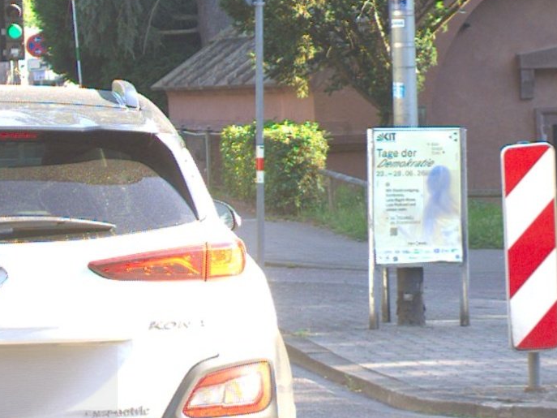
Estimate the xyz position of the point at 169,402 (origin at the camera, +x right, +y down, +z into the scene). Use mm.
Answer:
(-277, 484, 7045)

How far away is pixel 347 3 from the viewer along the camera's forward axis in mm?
34890

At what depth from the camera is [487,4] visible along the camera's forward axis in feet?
122

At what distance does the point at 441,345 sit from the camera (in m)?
16.7

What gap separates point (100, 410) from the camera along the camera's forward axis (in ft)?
22.7

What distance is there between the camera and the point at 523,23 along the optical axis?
135ft

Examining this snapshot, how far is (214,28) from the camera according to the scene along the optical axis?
182ft

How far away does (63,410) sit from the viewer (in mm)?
7075

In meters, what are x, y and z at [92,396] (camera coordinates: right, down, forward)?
(-0.47, 0.47, 6.99)

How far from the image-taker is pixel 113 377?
7055mm

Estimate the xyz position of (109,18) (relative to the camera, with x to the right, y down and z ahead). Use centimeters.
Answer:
(-336, -375, 5509)

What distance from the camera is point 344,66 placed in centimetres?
3734
